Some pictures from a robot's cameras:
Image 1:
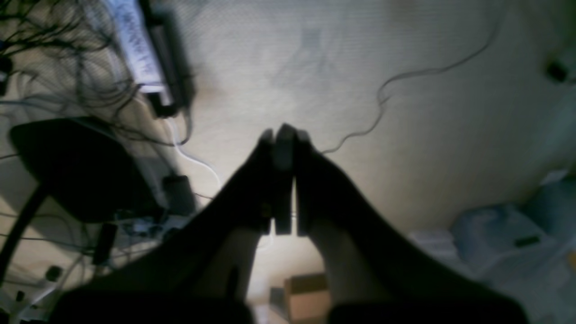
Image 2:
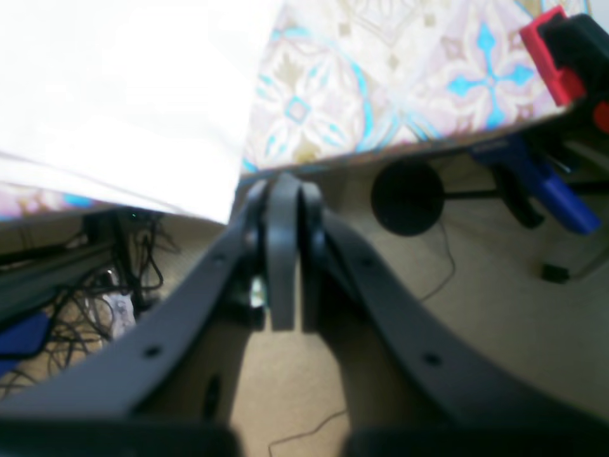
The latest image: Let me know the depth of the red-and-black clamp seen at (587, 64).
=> 20 centimetres
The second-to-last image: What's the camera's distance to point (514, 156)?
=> 44 centimetres
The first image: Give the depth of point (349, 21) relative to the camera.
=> 27 centimetres
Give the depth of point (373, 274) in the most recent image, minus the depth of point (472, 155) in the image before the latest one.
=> -35 centimetres
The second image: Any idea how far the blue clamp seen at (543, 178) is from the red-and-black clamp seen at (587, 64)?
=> 10 centimetres
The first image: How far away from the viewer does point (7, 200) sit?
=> 36 centimetres
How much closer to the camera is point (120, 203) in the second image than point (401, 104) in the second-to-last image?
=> 17 centimetres
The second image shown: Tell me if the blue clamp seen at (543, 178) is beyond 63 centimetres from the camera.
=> no
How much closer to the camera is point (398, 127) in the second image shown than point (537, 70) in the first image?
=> 13 centimetres
